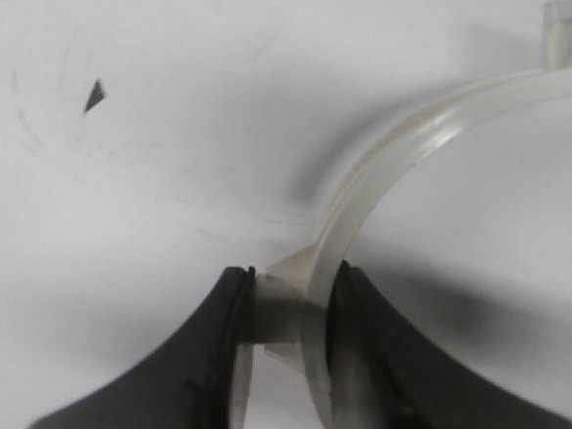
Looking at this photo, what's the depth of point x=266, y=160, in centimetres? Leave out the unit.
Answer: 15.6
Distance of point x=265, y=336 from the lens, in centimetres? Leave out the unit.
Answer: 12.4
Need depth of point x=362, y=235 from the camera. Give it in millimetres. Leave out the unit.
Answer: 160
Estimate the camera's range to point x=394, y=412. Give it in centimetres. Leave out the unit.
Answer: 6.9
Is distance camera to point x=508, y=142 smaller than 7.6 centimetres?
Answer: Nope.
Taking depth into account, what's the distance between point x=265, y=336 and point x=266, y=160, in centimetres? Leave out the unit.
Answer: 5.8
